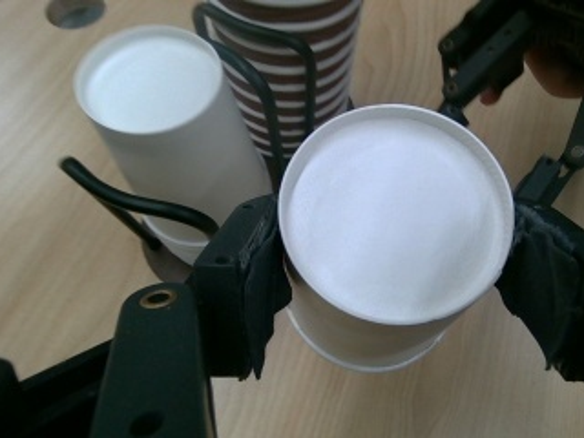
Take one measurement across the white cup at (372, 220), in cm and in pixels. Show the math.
Real size ≈ 5.1 cm
Edges: (301, 149), (462, 310)
Size in pixels = √((462 − 301)² + (310 − 149)²) = 228 px
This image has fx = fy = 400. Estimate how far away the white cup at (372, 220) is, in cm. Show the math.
Depth = focal length × real size / size in pixels = 400 × 5.1 / 228 = 8.9 cm
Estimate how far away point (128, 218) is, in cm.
21.9
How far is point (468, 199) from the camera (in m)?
0.092
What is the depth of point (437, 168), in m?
0.096
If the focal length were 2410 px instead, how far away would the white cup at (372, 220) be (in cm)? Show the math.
Depth = focal length × real size / size in pixels = 2410 × 5.1 / 228 = 53.9 cm
